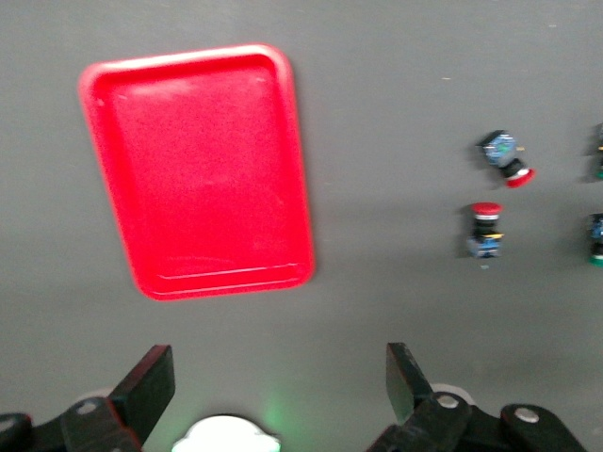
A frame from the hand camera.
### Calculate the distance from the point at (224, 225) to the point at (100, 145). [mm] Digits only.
194

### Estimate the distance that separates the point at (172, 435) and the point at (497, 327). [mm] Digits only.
611

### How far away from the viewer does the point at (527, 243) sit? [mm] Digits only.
556

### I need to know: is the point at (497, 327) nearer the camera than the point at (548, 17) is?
No

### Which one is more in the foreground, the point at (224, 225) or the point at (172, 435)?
point at (224, 225)

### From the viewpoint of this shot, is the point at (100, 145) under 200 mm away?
No

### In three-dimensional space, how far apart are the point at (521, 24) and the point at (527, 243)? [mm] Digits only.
306

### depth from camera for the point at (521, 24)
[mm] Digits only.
461

